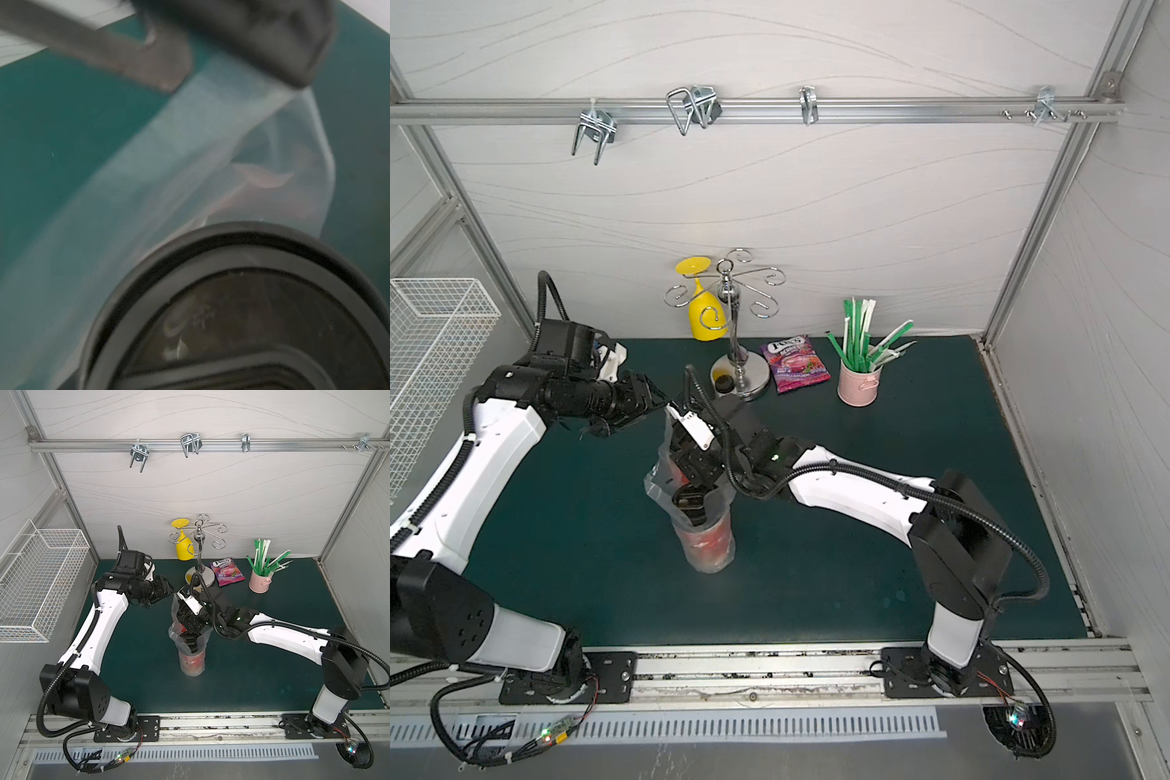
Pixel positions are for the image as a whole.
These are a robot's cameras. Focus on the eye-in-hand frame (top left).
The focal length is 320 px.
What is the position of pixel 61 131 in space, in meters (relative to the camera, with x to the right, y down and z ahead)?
(-0.152, -0.071, 0.404)

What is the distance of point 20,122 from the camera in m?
0.414

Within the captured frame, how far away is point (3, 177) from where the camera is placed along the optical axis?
0.376 metres

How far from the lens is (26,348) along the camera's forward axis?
0.288m

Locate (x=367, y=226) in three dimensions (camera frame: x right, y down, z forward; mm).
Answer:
(180, 30, 312)

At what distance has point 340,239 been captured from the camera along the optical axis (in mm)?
308

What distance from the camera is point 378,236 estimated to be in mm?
305

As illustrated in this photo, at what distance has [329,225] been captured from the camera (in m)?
0.316

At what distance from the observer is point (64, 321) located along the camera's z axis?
0.295 meters

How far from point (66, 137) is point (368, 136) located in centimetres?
35.9

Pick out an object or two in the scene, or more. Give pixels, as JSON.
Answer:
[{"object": "lid", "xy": [236, 345]}]

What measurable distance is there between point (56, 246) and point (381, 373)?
0.314 meters

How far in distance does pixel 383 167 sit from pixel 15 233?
39.3 centimetres

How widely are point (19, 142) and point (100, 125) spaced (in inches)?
3.52

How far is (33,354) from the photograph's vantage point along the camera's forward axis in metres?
0.285
